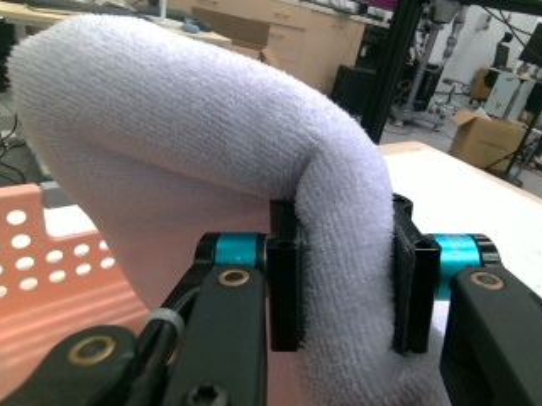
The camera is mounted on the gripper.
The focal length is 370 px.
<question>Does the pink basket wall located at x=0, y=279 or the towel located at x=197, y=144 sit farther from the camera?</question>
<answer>the pink basket wall</answer>
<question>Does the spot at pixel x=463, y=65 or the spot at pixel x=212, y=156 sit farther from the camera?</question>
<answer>the spot at pixel x=463, y=65</answer>
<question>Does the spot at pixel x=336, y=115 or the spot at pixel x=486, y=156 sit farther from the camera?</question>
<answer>the spot at pixel x=486, y=156</answer>
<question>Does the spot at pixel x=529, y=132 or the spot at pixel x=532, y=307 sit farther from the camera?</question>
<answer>the spot at pixel x=529, y=132</answer>
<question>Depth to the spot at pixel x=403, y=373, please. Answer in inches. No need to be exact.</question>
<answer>3 inches</answer>
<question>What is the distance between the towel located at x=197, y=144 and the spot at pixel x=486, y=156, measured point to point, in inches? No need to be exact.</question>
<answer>124 inches</answer>
